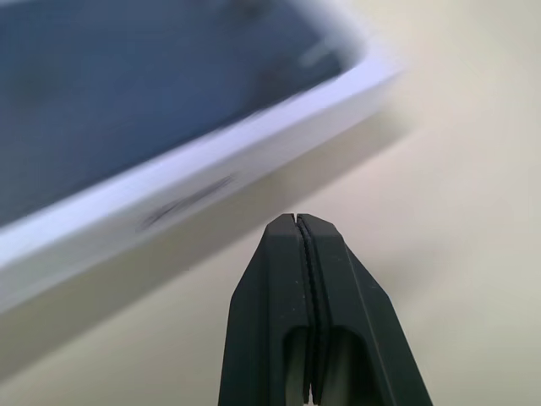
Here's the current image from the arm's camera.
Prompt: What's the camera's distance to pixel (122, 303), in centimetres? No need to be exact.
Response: 10 centimetres.

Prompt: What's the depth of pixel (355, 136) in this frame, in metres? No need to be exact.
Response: 0.13 metres.

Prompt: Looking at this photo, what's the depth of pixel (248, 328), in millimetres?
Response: 61 millimetres.

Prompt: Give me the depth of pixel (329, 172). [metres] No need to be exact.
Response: 0.13 metres.

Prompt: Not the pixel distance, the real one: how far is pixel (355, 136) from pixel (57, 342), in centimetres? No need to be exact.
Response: 12 centimetres.

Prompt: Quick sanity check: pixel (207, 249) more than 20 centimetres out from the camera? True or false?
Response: False.

